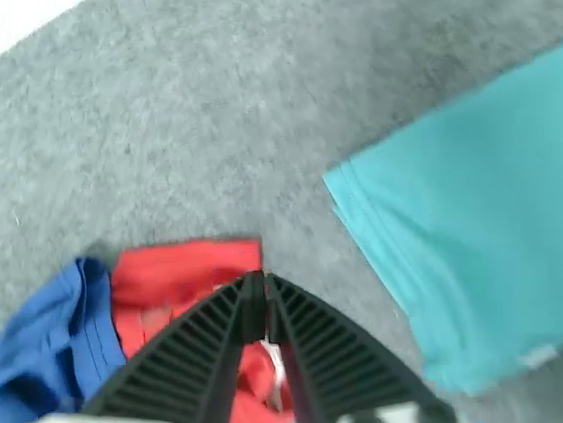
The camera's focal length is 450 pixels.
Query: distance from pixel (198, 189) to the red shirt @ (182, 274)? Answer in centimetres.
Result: Approximately 5.9 cm.
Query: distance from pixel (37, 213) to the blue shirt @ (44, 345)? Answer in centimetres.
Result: Approximately 12.6 cm.
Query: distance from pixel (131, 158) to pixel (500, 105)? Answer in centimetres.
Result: Approximately 24.6 cm.
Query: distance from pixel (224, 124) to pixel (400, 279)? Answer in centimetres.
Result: Approximately 15.3 cm.
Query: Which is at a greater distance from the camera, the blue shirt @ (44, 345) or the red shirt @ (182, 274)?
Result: The red shirt, it's more distant.
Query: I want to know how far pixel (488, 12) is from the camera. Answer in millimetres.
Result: Looks like 261 mm.
